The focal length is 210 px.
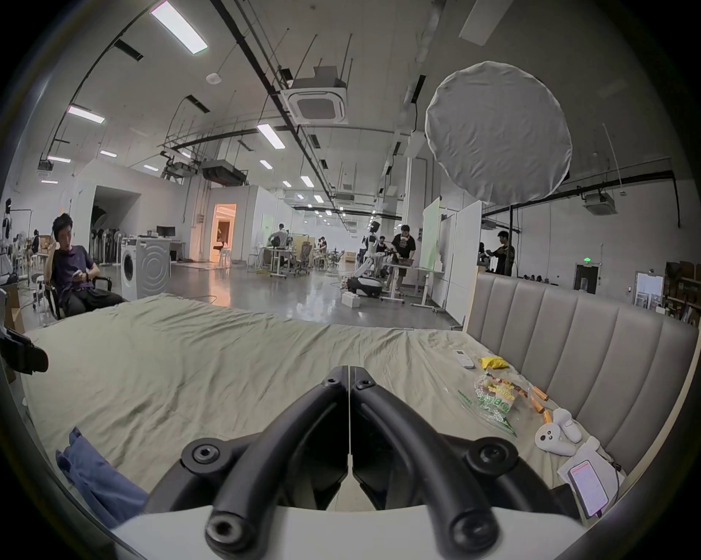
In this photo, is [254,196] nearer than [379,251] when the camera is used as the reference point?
No

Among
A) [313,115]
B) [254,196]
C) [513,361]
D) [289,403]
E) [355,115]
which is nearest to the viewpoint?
[289,403]

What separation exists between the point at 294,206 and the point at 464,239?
253.77 inches

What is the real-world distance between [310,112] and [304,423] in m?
4.033

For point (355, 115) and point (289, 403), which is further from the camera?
point (355, 115)

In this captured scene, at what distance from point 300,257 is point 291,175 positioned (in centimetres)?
352.6

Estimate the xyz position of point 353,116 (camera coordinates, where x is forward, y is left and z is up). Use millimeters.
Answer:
(4869, -89, 4825)

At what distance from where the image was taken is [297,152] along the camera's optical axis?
618.5 centimetres

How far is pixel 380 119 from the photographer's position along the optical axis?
4831mm

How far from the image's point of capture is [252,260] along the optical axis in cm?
669.1

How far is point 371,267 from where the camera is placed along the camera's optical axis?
4.428 meters

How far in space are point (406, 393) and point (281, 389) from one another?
1.115 feet

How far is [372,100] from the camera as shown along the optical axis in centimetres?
403.1

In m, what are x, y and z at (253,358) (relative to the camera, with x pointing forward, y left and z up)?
(0.588, 0.313, -0.253)

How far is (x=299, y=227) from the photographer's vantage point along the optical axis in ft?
23.821

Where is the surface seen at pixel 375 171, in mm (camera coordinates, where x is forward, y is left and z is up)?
(7302, -966, 4233)

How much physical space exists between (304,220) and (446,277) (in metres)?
5.533

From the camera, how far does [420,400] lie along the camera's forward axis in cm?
47.9

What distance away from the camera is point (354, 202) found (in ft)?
24.244

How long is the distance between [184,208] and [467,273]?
859.4cm

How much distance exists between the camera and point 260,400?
1.357ft

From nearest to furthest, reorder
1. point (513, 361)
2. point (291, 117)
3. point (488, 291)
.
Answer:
1. point (513, 361)
2. point (488, 291)
3. point (291, 117)

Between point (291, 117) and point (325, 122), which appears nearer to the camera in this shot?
point (325, 122)
